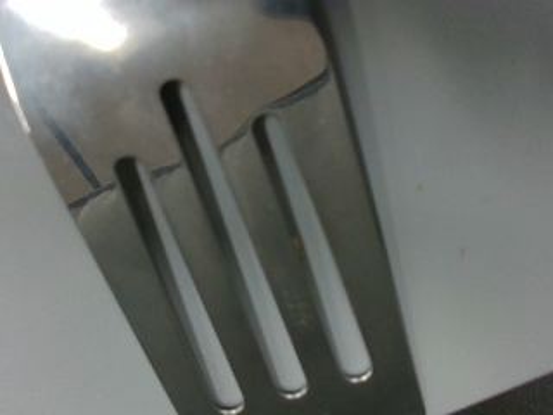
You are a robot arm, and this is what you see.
In camera coordinates, the spot at pixel x=185, y=348 has a depth of 8.9 centimeters.
Measured from the camera, the spot at pixel x=31, y=146 is 7.9 centimeters away.
For the spot at pixel x=441, y=389 versus the spot at pixel x=244, y=75, closer to the camera is the spot at pixel x=244, y=75.
The range from the camera to the spot at pixel x=192, y=369 is 9.1 centimeters.
The camera's distance to the spot at pixel x=349, y=76 comes out to 7.5 centimeters.
The 3D distance between the spot at pixel x=441, y=389 and the spot at pixel x=349, y=76 comes to 5.7 centimeters.
The vector from the spot at pixel x=192, y=369 to the spot at pixel x=244, y=75 has a length of 5.0 centimeters.
The scene depth at the spot at pixel x=168, y=137 is 7.5 centimeters.
